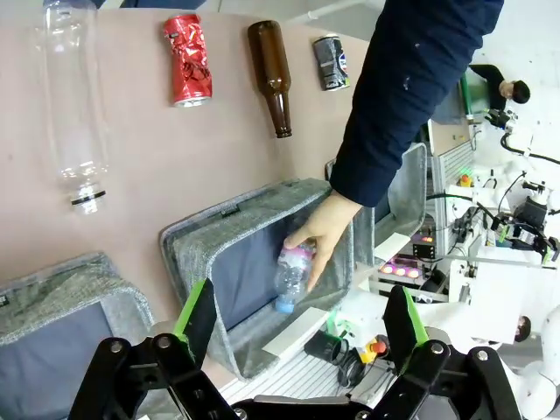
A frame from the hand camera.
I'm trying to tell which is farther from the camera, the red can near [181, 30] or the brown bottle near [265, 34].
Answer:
the brown bottle
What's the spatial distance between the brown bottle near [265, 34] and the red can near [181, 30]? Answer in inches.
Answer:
About 5.9 in.
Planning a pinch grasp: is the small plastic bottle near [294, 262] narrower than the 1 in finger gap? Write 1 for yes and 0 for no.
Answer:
0
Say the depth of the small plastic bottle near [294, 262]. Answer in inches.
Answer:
Somewhere near 19.9 in.
